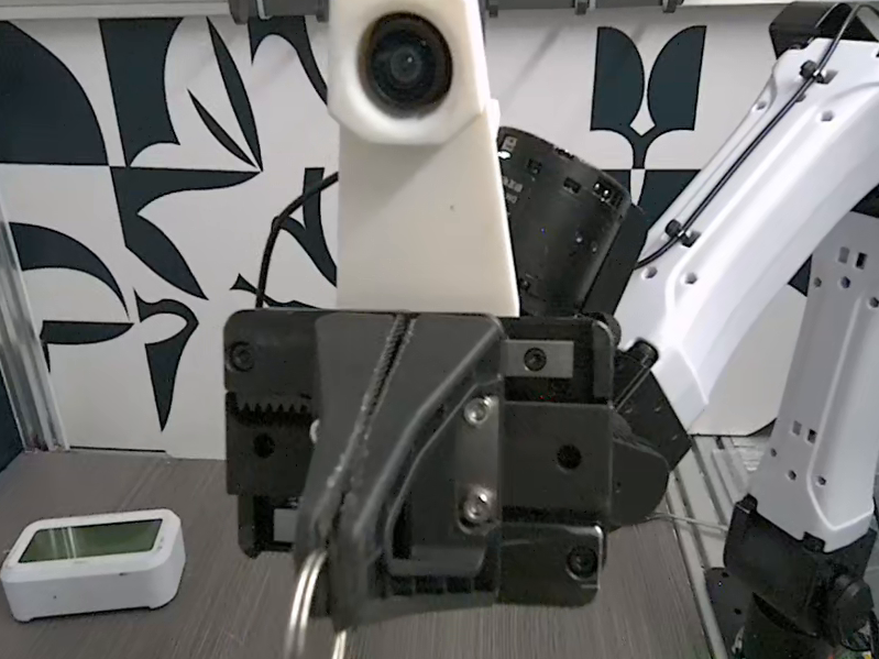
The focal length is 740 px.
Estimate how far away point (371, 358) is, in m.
0.160
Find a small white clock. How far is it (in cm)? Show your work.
Pixel: (91, 562)
Opposite edges: (0, 573), (183, 554)
Span in the image = √((183 − 0)² + (573 − 554)²) = 184 px
Real span ≈ 14.6 cm
Depth = focal length × real span / span in the image = 740 × 14.6 / 184 = 58.7 cm
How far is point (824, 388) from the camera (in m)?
0.434
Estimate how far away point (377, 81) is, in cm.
16.9
